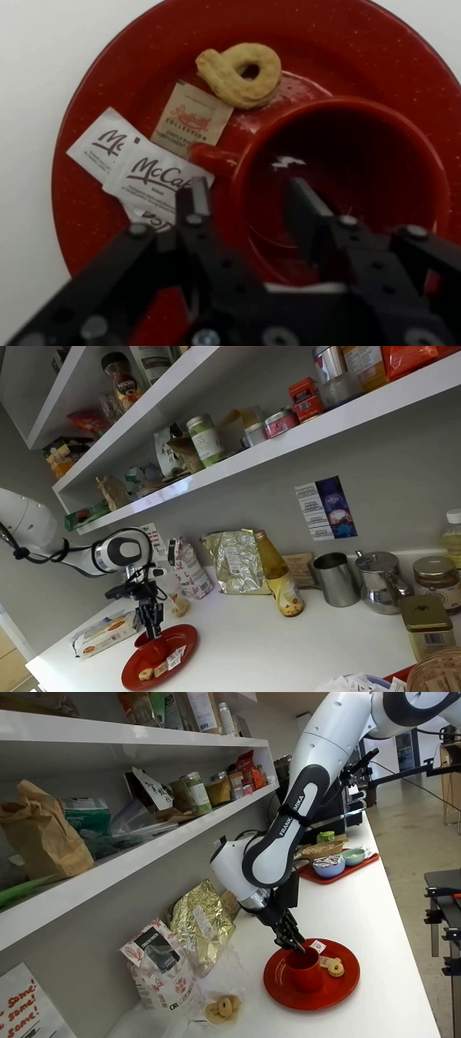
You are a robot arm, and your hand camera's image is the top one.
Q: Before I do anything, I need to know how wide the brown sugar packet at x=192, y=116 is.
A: ~4 cm
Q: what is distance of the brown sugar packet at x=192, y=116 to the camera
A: ~25 cm
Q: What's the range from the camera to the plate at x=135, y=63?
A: ~25 cm
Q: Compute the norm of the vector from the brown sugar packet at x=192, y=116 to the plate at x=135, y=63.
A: ~5 cm
